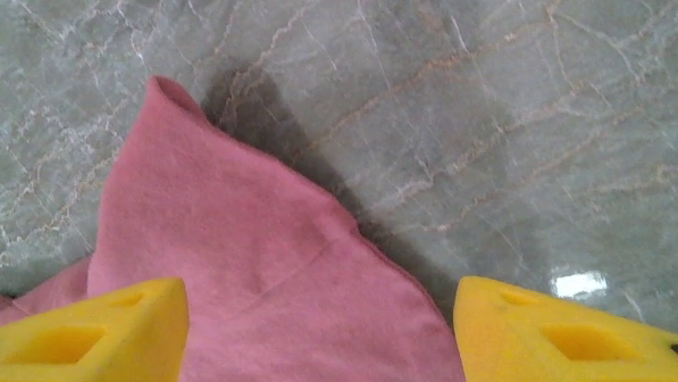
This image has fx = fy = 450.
**Question:** how far up or down should you move the gripper, in its own frame, to line up on the pink sleeve cloth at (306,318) (centimeters)?
**Answer:** Down: 6.1 cm

**Question:** I want to know how far the pink sleeve cloth is from the camera. Give it in centimeters.
**Answer:** About 16.2 cm

**Question:** What lateral correction lines the TCP up with the pink sleeve cloth (centimeters)?
**Answer:** Left: 0.5 cm

